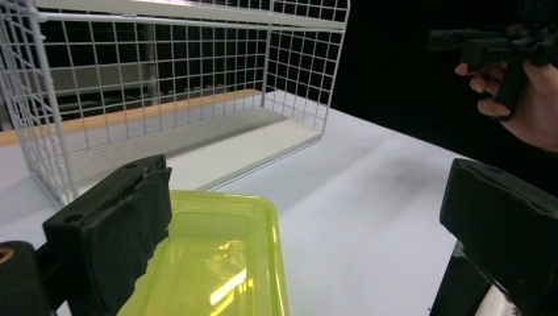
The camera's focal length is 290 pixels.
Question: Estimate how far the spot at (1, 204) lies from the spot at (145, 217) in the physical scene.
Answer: It comes to 327 millimetres.

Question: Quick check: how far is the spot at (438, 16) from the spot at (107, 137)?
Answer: Somewhere around 714 millimetres.

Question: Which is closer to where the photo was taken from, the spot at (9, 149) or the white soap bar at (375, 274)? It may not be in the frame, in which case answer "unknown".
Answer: unknown

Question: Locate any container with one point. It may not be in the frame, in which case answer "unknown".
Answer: (224, 262)

